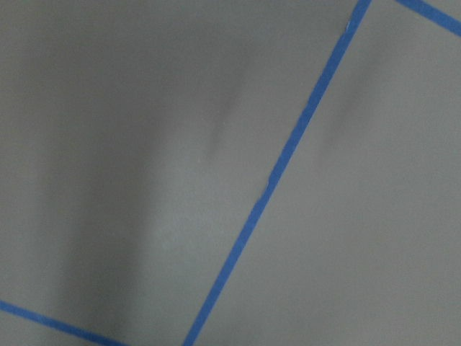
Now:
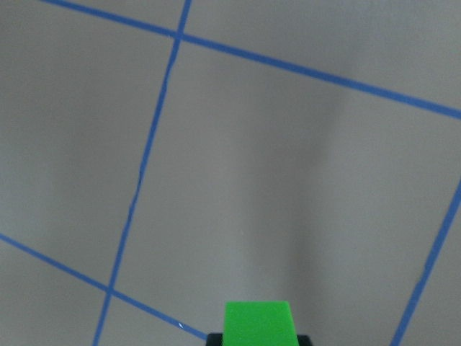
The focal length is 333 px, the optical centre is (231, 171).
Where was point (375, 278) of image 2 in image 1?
[203, 197]
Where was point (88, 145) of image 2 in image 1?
out of view
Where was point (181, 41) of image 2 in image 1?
out of view
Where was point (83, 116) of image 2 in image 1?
out of view
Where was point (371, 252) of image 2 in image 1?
[200, 160]
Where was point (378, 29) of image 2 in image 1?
out of view
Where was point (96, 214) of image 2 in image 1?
out of view
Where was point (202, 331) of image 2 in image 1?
out of view
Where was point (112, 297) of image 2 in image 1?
out of view
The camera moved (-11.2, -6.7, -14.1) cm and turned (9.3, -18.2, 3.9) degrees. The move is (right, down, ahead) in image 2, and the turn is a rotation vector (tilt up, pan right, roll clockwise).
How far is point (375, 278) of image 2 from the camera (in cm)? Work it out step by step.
Same point in image 1: (203, 197)
Lens distortion: small
With the camera's turn undone = (203, 197) rotated by (-9.3, 18.2, -3.9) degrees = (315, 253)
Disparity in x = 315 - 375 = -60 px
Pixels from centre = 315 - 231 = 84 px
Depth = (focal length * move right - pixels from centre * move ahead) / disparity = (333 * (-11.2) - 84 * (-14.1)) / (-60) = (-3729.6 - (-1184.4)) / (-60) = -2545.2 / (-60) = 42.4 cm
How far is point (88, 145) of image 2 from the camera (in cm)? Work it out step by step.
Same point in image 1: out of view, so can't triangulate
Estimated depth ~ 51.3 cm
